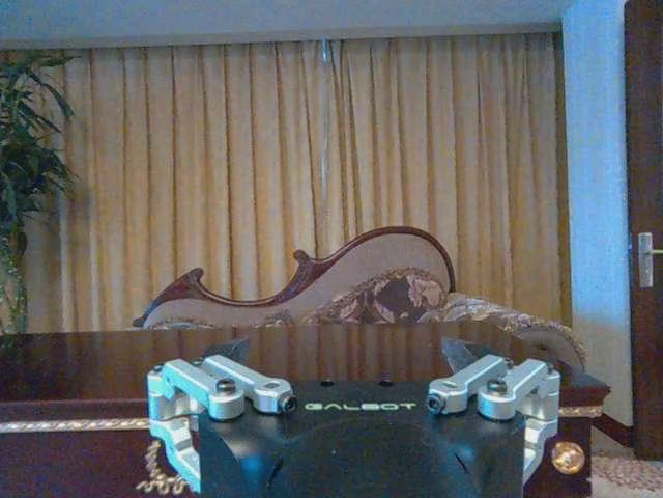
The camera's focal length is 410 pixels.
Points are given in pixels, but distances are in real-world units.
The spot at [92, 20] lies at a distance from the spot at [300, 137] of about 132.6 centimetres.
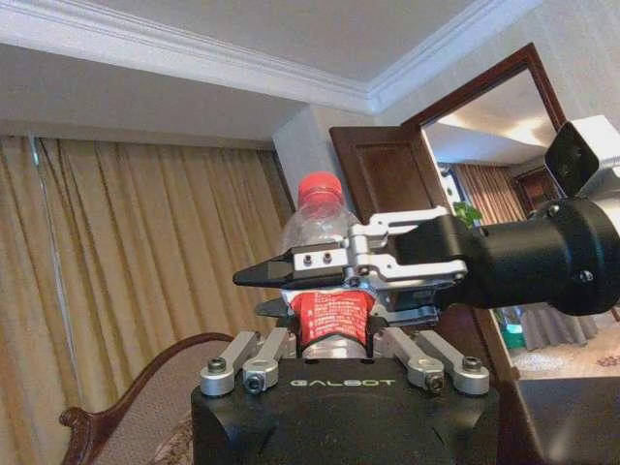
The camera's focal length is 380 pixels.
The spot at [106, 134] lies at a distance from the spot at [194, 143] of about 60.3 centimetres.
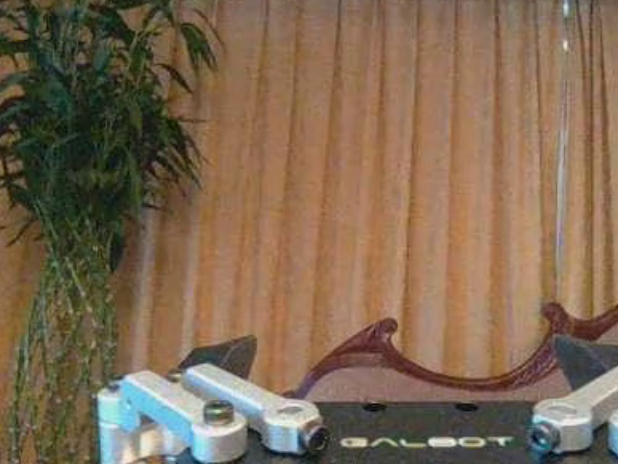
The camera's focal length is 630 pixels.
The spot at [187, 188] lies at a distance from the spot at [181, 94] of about 42.1 centimetres.
